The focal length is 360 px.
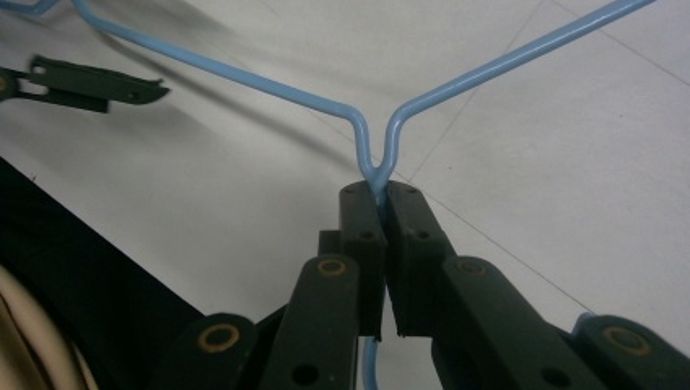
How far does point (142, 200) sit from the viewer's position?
0.171 meters

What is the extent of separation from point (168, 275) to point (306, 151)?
91 mm

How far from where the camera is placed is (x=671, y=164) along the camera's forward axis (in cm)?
13.9

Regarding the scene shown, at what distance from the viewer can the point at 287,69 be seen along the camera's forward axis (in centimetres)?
15.7

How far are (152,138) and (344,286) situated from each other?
14.5 cm

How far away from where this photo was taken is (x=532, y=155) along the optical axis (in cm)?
14.6

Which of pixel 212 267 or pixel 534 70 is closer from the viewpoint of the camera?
pixel 534 70

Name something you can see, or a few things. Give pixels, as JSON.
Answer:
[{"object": "hanger", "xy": [489, 77]}]

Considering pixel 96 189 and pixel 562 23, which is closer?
pixel 562 23

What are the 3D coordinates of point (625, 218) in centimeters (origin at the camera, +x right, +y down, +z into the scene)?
(11.4, 1.0, 14.2)

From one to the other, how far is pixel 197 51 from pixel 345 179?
91mm

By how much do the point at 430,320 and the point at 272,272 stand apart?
0.338ft

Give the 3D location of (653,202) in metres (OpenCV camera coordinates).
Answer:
(0.123, 0.003, 0.140)

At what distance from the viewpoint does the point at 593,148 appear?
0.142 metres

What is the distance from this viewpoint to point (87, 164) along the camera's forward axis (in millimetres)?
174

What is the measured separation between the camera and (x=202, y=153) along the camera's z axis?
165 mm

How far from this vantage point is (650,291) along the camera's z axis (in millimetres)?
142
